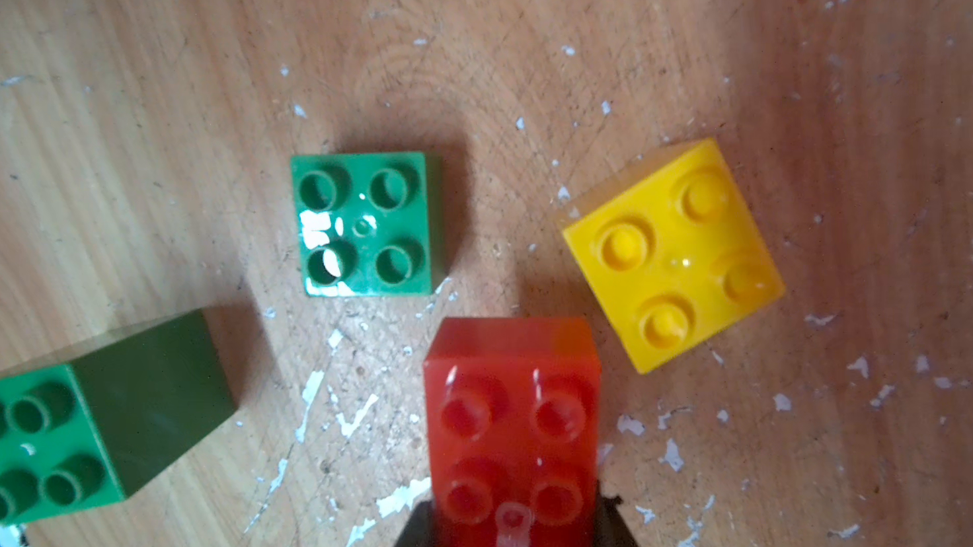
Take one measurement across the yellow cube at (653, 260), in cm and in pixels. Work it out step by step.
Actual span ~ 3.3 cm
Endpoints: (594, 294), (748, 209)
Apparent span = sqrt((748 - 594)**2 + (294 - 209)**2) = 176 px
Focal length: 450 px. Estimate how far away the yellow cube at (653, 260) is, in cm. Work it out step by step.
Depth = focal length * actual span / apparent span = 450 * 3.3 / 176 = 8.4 cm
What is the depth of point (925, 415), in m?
0.126
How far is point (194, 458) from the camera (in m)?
0.139
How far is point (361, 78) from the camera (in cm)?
11.6
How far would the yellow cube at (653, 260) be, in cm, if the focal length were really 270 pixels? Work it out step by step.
Depth = focal length * actual span / apparent span = 270 * 3.3 / 176 = 5.1 cm
